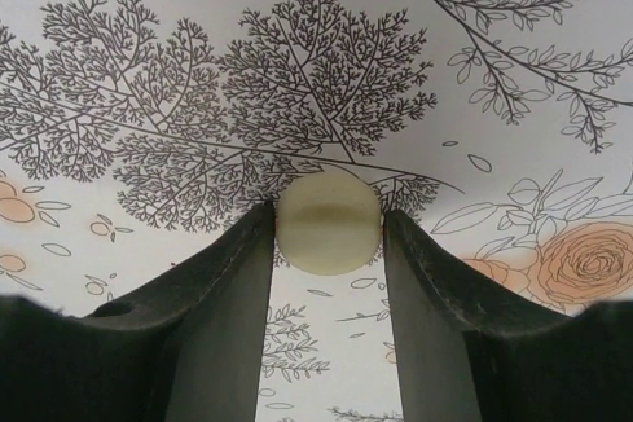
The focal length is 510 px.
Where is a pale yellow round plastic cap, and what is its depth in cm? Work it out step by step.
Position in the image: (329, 209)
Opposite edges: (328, 172), (328, 275)
Size in pixels = 275 - 172 = 103 px
Physical size ≈ 3.0 cm
Depth = focal length · physical size / size in pixels = 510 · 3.0 / 103 = 14.9 cm
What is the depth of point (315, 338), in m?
0.18
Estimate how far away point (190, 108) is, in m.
0.13
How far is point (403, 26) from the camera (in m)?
0.12
